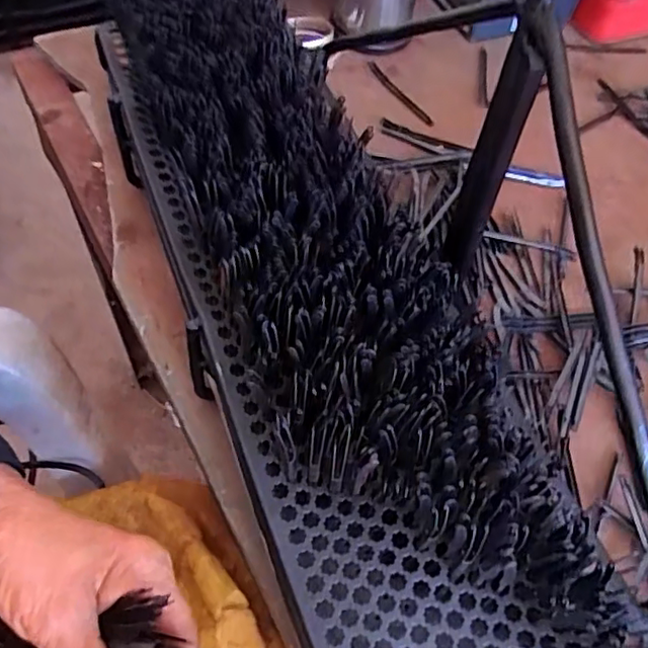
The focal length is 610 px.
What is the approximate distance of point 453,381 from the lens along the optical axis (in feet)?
0.936

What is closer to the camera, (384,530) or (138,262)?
(384,530)

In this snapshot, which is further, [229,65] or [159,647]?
[229,65]

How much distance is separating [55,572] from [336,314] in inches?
6.71

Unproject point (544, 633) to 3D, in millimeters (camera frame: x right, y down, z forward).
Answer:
(98, 138, 255)

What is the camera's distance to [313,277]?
31.8cm

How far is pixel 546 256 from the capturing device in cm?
50.0

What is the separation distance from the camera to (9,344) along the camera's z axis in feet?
1.136

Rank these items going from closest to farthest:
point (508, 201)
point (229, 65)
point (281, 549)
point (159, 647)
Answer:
point (159, 647), point (281, 549), point (229, 65), point (508, 201)

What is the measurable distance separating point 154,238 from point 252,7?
17.6 centimetres

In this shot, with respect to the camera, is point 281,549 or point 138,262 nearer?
point 281,549

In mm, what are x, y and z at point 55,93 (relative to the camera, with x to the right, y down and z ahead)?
(-241, -199, 580)

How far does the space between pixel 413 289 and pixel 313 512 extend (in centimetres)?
12.4

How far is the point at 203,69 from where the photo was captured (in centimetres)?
42.0

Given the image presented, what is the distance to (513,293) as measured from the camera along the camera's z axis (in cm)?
47.8

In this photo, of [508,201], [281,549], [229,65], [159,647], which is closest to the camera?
[159,647]

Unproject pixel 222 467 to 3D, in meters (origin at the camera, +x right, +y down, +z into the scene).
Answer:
(-0.064, 0.093, 0.377)

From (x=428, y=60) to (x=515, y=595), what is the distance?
0.533 m

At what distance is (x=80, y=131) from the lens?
0.557 m

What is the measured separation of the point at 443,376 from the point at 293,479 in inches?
3.46

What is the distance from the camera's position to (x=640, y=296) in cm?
48.8

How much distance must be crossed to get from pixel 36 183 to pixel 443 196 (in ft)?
3.368

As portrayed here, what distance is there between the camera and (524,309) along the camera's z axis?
1.532ft
